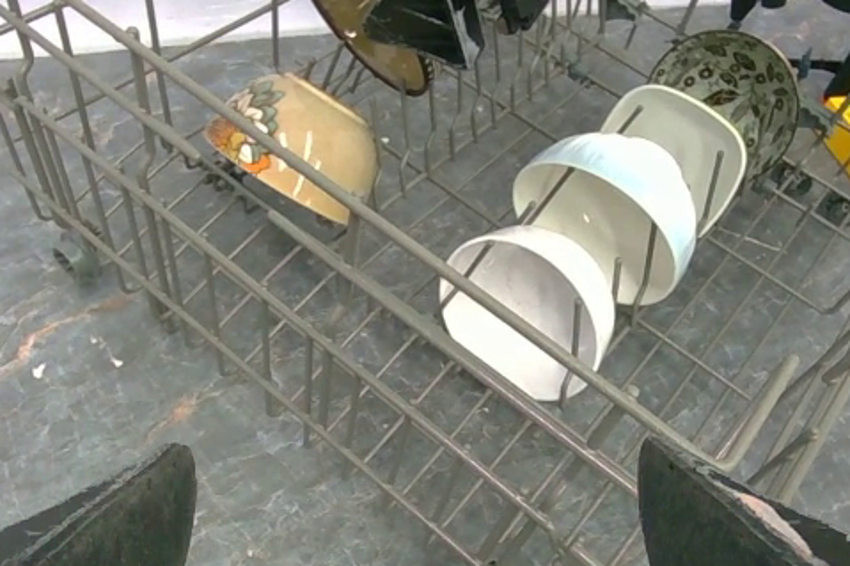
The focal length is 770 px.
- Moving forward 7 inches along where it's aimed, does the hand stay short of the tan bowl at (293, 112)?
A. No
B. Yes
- B
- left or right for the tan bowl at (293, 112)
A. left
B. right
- A
